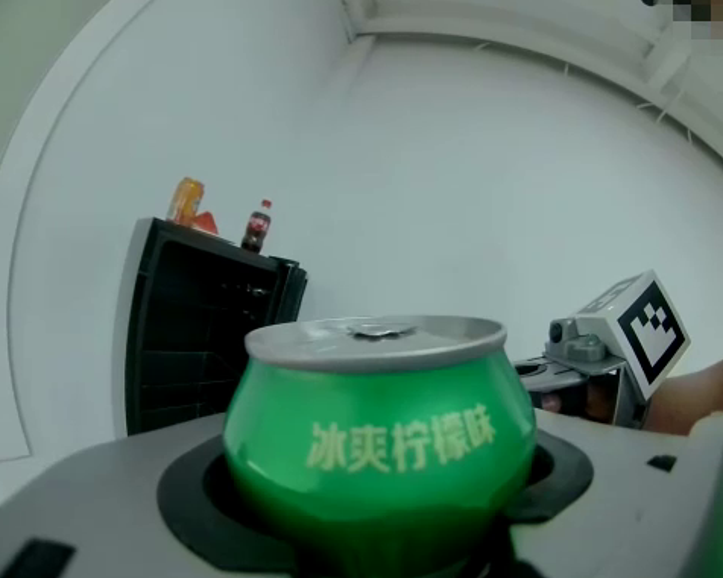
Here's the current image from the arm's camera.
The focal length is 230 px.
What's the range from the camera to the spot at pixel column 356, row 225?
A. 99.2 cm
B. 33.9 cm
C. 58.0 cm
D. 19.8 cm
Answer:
A.
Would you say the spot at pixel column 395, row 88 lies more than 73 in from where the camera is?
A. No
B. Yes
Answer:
A.
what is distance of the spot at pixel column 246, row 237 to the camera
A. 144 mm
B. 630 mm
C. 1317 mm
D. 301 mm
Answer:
B.
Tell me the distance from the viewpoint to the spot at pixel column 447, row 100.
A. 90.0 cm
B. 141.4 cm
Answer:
A.
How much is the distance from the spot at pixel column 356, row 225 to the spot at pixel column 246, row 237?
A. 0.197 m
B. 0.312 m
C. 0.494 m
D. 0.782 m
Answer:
C.
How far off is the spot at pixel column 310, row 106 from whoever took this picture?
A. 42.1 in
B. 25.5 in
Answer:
A.
